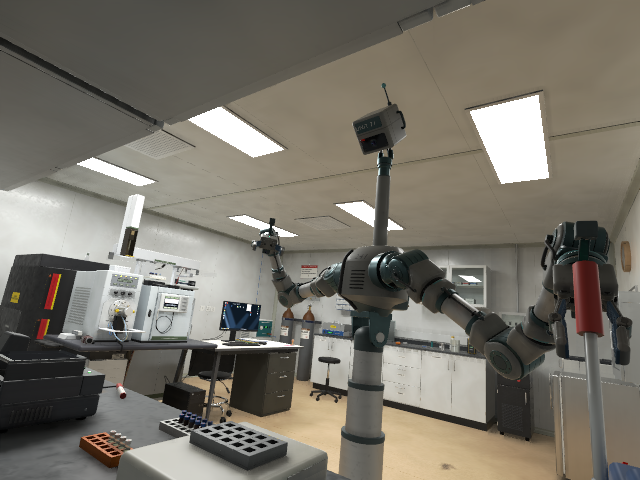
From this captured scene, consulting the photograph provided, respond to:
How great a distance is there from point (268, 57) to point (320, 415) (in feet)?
14.332

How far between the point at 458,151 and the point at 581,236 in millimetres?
2276

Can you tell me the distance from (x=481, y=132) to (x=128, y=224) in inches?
110.24

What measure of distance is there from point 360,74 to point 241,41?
1.579 meters

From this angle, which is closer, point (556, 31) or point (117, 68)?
point (117, 68)

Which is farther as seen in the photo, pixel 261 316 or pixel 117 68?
pixel 261 316

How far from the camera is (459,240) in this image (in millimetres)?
5093

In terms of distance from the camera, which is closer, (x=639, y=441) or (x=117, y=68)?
(x=117, y=68)

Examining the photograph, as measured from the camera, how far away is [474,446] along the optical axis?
3591 mm

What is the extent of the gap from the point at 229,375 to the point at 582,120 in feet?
12.120

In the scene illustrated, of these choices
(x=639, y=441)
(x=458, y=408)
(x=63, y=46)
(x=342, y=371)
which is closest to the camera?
(x=63, y=46)

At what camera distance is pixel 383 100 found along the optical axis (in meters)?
2.041

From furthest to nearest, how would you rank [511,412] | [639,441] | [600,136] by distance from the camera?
[511,412], [639,441], [600,136]

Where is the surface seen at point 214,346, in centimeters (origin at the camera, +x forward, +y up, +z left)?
(326.4, -99.7, 98.8)

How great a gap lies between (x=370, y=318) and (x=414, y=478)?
2.301m

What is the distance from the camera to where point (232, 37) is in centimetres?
42.4

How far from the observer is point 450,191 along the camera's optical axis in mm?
3300

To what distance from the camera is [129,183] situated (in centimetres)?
400.6

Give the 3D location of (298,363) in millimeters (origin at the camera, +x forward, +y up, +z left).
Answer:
(6262, -2218, 386)

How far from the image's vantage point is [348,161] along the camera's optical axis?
9.456 ft

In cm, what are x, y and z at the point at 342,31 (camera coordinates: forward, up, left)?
(39.9, 23.9, -2.6)

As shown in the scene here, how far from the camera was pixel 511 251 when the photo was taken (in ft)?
16.347

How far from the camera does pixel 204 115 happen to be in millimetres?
2367
